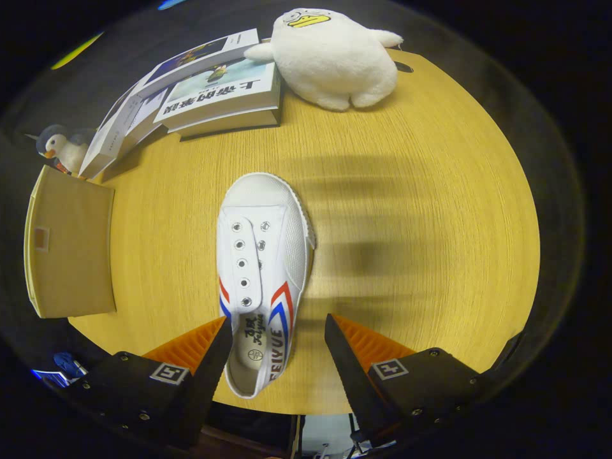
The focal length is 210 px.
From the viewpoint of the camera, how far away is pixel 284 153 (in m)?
0.24

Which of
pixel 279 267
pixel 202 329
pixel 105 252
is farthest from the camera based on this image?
pixel 105 252

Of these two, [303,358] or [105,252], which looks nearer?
[303,358]

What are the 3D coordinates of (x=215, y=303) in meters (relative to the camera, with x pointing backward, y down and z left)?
(-0.217, 0.100, 0.105)

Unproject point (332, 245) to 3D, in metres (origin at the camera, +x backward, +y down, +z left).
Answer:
(-0.215, 0.018, -0.028)

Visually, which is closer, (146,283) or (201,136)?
(146,283)

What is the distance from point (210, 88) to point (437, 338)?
1.489 feet

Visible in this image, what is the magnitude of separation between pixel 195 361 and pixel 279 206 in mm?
143

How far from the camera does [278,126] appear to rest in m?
0.25

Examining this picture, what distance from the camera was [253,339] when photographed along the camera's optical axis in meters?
0.15

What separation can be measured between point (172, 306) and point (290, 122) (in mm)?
332

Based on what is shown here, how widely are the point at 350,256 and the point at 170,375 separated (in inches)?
7.53

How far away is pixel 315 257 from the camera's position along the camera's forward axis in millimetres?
214

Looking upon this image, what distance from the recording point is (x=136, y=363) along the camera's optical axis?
1.97 inches

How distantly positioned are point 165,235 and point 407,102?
16.74 inches

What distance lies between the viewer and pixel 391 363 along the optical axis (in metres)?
0.07

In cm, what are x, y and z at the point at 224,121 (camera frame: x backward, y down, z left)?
(-22.8, -16.7, 10.2)

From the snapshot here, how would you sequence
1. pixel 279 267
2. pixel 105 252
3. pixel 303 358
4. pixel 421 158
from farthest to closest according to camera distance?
1. pixel 105 252
2. pixel 421 158
3. pixel 303 358
4. pixel 279 267

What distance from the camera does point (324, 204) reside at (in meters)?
0.22

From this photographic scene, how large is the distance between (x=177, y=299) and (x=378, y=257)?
255 millimetres

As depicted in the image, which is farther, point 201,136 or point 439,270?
point 201,136

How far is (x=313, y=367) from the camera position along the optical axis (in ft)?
0.62

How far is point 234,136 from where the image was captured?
25.6 centimetres
